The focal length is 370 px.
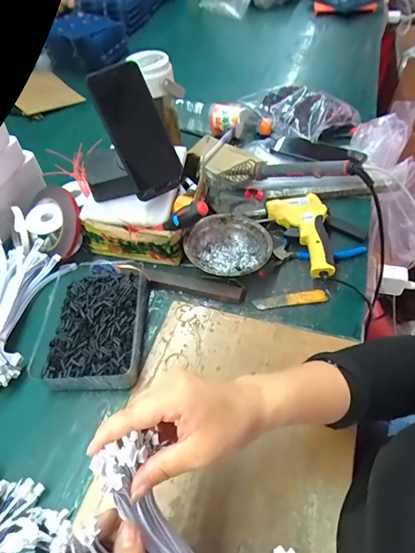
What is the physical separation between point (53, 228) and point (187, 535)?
0.458 metres

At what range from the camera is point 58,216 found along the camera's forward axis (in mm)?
594

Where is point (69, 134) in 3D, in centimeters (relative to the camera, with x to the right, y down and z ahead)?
(-35.7, -36.8, 96.1)

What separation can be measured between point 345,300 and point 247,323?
0.142 m

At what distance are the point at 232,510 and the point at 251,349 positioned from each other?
0.185 m

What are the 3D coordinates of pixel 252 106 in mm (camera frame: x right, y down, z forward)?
(98, -367, 801)

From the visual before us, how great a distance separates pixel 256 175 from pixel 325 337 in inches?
9.94

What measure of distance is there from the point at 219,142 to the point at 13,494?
2.242 ft

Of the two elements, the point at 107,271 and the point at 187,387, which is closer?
the point at 187,387

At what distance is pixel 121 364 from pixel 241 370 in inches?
5.93

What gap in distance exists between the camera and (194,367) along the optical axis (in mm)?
475

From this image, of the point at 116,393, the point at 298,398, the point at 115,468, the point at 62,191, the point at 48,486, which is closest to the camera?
the point at 115,468

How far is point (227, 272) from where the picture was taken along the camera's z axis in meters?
0.550

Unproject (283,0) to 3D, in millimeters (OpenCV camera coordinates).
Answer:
(314, -1135, 1524)

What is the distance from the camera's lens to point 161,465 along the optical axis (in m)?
0.268

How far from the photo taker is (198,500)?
0.381 metres

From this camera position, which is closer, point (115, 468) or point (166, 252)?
point (115, 468)

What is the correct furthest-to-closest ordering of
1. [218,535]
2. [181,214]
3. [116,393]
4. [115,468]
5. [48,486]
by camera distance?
[181,214] → [116,393] → [48,486] → [218,535] → [115,468]

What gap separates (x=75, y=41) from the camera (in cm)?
112.5

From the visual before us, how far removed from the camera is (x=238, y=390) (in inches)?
12.12

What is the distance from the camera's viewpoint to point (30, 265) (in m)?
0.565

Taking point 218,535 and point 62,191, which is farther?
point 62,191

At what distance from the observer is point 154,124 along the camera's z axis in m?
0.518
